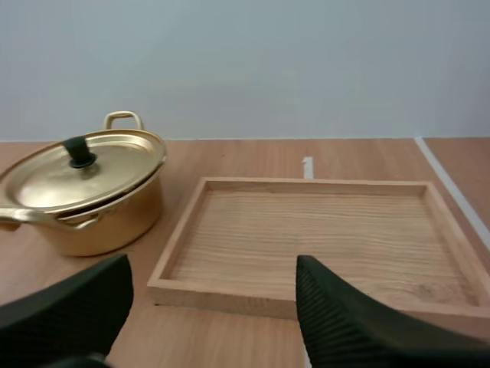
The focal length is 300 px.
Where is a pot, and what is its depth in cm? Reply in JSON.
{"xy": [87, 191], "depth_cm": 27.2}
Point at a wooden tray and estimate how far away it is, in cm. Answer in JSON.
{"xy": [390, 237], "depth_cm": 27.8}
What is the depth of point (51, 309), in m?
0.071
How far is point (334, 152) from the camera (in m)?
0.430
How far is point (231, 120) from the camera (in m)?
0.475
